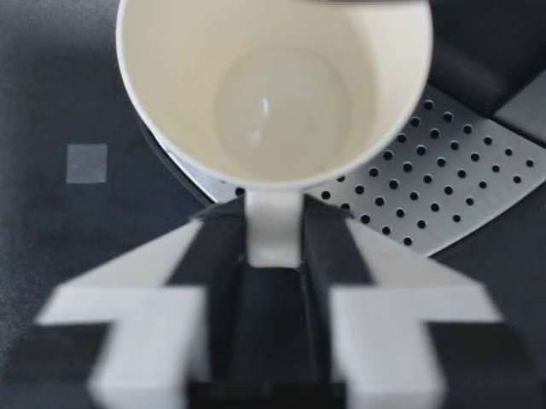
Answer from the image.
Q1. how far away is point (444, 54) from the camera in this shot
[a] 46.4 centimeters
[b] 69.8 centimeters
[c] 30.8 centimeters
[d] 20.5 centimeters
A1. d

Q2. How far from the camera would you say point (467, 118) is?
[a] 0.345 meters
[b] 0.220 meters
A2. b

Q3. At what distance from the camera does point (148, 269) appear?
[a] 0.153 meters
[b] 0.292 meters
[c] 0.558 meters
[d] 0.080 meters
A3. d

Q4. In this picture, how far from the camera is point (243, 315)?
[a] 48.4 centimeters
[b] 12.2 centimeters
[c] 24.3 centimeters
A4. c

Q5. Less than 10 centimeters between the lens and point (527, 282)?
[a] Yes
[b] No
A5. b

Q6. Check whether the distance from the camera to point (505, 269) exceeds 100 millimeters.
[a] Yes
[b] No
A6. a

